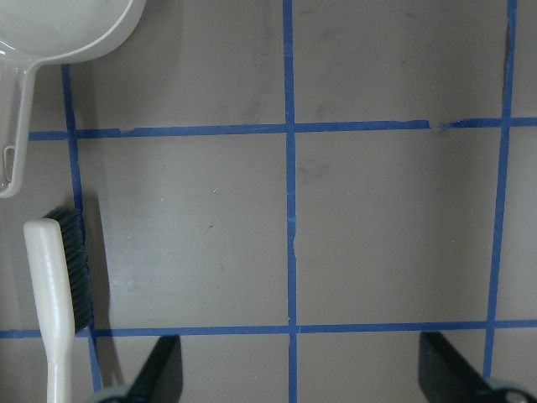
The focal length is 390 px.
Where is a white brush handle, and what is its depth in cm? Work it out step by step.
Pixel: (49, 273)
Edges: (37, 313), (72, 308)
Span in pixels = √((72 - 37)² + (313 - 308)²) = 35 px
True span ≈ 3.9 cm
Distance = focal length · true span / span in pixels = 390 · 3.9 / 35 = 43.5 cm
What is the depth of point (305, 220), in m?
0.450
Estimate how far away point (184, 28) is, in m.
0.415
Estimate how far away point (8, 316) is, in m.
0.469
